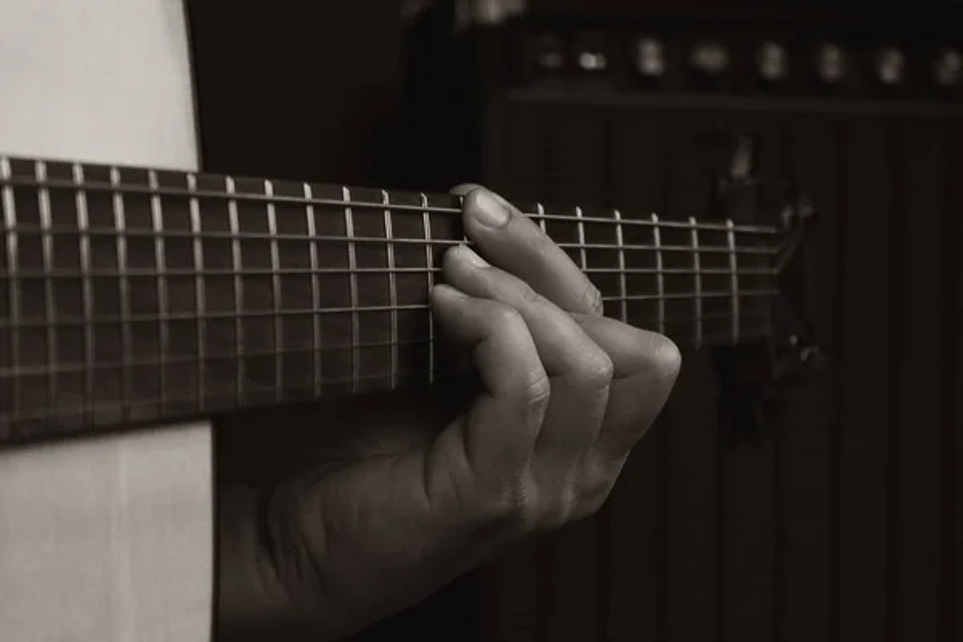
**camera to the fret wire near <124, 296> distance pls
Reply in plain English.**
0.346m from the camera.

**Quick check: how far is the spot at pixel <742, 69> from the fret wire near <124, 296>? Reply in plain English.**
0.244m or so.

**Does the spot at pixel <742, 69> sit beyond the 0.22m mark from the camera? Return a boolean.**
true

